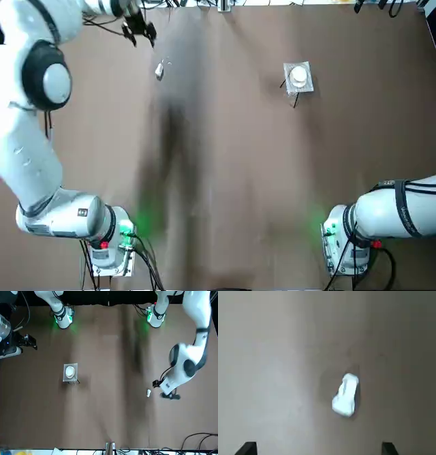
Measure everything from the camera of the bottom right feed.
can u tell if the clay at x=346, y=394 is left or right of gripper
right
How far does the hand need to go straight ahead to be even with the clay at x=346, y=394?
0.140 meters
